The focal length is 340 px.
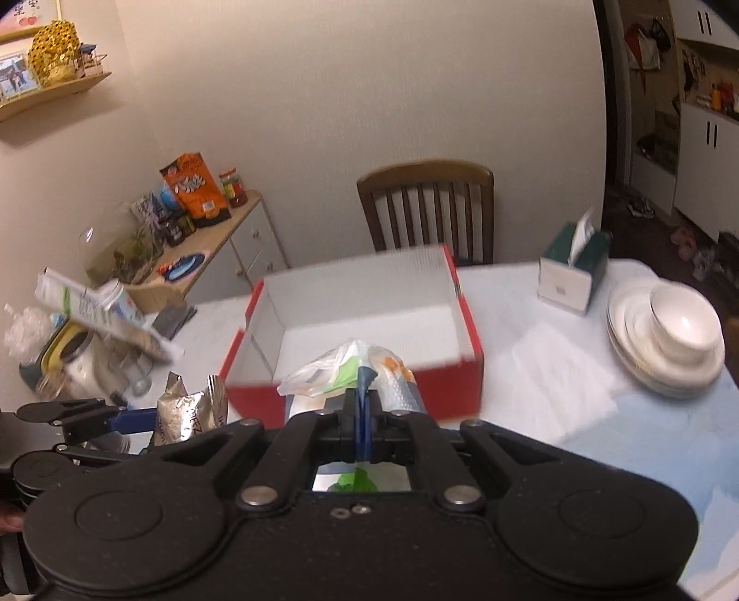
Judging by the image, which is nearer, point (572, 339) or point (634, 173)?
point (572, 339)

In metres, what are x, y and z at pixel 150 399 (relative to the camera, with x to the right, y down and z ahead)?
(-0.373, 0.146, 0.510)

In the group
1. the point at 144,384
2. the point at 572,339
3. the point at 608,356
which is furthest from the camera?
the point at 144,384

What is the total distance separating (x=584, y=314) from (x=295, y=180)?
3.334ft

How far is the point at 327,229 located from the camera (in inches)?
49.64

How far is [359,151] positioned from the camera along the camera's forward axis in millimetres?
1052

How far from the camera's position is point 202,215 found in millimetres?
1011

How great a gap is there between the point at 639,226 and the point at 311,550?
273.1cm

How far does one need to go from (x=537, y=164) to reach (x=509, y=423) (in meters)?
1.01

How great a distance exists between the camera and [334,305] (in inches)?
20.85

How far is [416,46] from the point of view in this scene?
2.620 ft

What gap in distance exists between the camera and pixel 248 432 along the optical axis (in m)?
0.09

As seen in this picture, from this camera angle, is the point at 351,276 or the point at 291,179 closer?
the point at 351,276

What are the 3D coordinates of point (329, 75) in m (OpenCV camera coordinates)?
(-0.105, -0.749, 0.882)

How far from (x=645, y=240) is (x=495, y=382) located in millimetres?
2236

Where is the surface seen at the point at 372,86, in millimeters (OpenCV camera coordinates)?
(29, -712, 901)

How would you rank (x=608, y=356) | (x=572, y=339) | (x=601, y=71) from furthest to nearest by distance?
(x=601, y=71) → (x=572, y=339) → (x=608, y=356)

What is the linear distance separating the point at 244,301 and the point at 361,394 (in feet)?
1.96

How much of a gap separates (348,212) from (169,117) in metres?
0.78

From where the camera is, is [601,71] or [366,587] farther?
[601,71]

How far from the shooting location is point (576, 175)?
3.265ft

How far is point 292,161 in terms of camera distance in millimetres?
1088

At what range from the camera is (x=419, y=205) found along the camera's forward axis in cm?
115.2
